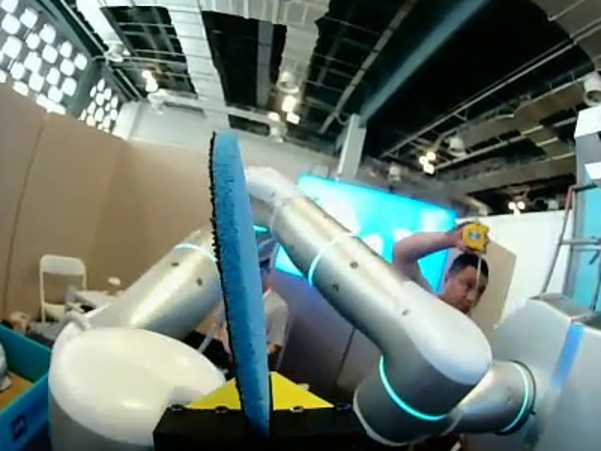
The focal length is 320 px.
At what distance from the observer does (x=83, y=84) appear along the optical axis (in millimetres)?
5363

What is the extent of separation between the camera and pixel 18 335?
0.568 meters

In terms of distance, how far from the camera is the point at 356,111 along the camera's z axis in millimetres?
6714

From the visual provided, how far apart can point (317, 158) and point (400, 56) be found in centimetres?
380.5

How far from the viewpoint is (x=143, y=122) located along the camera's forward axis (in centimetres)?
741.5

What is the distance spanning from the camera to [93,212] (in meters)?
2.349

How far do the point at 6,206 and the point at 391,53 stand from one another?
5.510 metres

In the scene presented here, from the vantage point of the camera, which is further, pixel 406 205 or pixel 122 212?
pixel 122 212

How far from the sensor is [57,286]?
1.971 m

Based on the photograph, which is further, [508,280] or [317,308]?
[508,280]

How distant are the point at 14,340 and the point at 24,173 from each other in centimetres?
179.8

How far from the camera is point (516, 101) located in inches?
161.84

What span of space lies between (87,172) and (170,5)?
3.202 m

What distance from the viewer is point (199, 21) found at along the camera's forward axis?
4.074m

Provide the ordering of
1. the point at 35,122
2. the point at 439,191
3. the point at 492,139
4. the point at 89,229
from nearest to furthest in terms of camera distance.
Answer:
the point at 35,122, the point at 89,229, the point at 492,139, the point at 439,191

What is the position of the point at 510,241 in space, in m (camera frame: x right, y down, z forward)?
(2.132, 0.108, 2.710)

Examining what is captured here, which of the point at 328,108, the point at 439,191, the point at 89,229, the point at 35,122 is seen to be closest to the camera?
the point at 35,122

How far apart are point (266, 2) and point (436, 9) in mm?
2262

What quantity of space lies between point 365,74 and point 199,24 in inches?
122.56

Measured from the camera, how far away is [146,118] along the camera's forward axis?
7437 mm

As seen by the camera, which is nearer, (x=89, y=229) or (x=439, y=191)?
(x=89, y=229)

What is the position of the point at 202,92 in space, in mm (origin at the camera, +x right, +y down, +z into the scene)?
(-2107, -3019, 6436)

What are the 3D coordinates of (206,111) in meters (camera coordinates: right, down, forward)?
(-2.255, -2.863, 7.318)
